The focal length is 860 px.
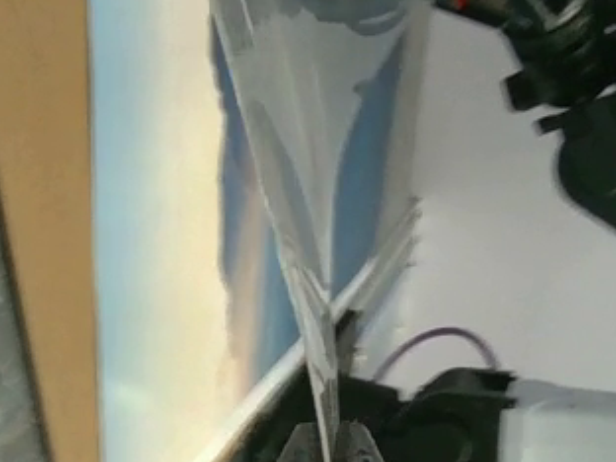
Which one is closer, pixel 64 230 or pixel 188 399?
pixel 64 230

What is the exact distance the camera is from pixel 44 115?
271 mm

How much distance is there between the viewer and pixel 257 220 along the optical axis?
1.487 ft

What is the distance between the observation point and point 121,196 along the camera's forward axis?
32.3cm

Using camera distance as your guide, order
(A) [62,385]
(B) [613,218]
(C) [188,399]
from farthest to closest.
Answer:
(B) [613,218], (C) [188,399], (A) [62,385]

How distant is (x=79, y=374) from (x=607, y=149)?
32.4cm

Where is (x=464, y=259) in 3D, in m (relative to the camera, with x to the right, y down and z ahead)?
(0.161, 0.031, 0.872)

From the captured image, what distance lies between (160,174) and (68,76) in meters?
0.075

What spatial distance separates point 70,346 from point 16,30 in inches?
4.51

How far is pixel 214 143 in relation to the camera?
38.6 centimetres

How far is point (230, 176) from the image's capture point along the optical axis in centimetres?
40.8

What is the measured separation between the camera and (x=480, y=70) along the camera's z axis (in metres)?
0.775

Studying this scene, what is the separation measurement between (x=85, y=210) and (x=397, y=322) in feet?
2.046

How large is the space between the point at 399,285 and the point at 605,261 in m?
0.202

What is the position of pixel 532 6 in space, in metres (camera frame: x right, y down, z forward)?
(0.109, -0.107, 0.422)

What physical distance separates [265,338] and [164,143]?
18.9 centimetres

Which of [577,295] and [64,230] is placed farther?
[577,295]

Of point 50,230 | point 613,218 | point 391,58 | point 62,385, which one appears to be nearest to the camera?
point 50,230

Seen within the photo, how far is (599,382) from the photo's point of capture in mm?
869

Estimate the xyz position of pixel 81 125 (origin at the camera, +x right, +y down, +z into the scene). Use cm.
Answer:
(-7.5, -3.4, 29.1)

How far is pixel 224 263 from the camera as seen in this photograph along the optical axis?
42.3 centimetres

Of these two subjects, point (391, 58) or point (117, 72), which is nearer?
point (117, 72)

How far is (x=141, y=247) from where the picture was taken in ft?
1.125
